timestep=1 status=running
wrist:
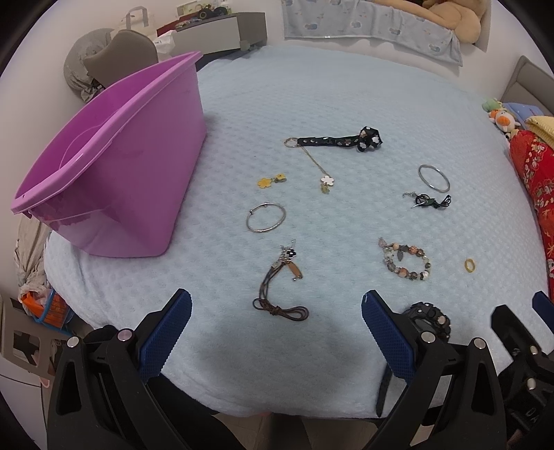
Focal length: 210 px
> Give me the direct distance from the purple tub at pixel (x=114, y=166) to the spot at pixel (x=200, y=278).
0.160 metres
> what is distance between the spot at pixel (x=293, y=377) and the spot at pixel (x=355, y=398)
0.074 metres
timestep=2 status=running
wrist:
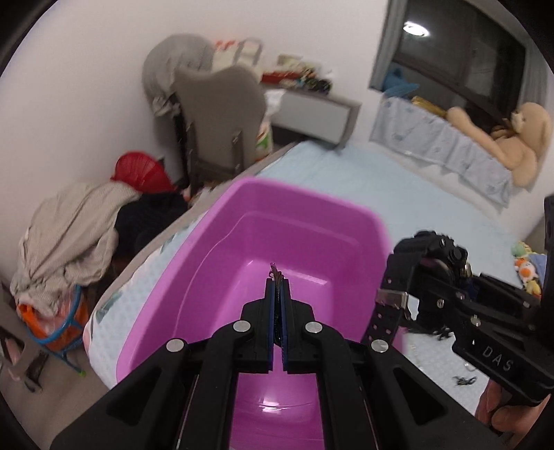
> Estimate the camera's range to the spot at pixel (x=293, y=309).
0.094 metres
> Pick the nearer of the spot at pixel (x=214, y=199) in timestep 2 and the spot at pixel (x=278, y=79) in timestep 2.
the spot at pixel (x=214, y=199) in timestep 2
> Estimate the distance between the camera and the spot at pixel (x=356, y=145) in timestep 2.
1.149 metres
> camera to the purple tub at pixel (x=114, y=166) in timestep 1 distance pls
0.139 metres
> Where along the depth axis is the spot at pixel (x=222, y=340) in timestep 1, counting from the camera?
0.204 metres
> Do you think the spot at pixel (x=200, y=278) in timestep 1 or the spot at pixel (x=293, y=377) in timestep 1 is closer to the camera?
the spot at pixel (x=293, y=377) in timestep 1
